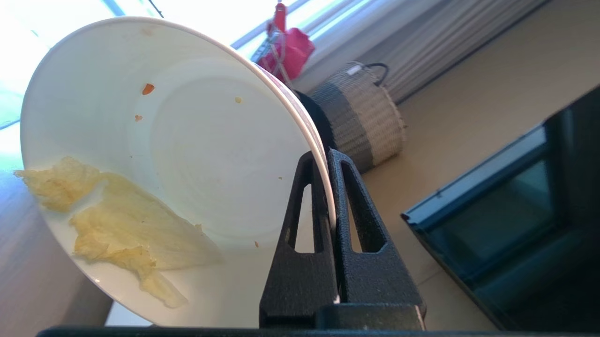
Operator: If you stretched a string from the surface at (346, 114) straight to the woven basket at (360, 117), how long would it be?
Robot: 5.1 cm
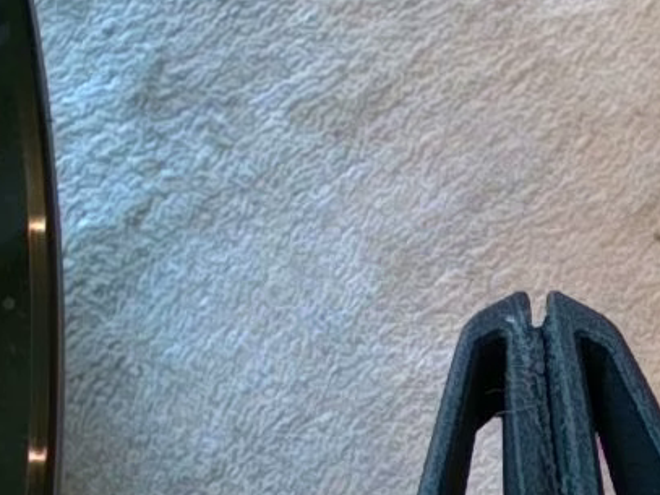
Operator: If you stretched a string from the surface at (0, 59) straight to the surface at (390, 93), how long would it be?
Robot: 48.1 cm
